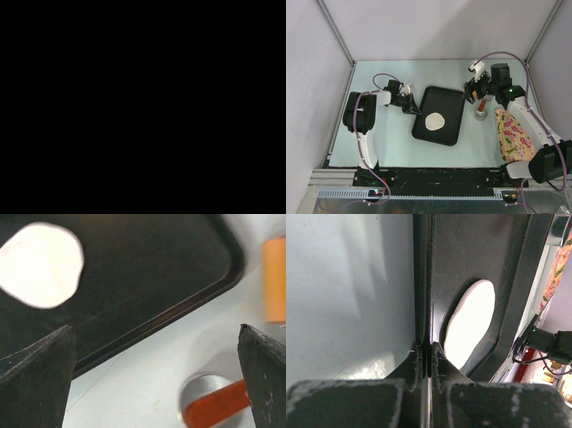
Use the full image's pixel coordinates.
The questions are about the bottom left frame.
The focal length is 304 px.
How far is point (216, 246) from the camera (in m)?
0.37
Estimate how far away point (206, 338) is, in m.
0.36
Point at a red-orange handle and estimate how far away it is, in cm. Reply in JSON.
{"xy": [216, 405], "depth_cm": 25.9}
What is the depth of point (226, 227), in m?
0.35
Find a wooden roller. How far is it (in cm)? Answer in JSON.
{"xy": [282, 279], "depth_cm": 33.1}
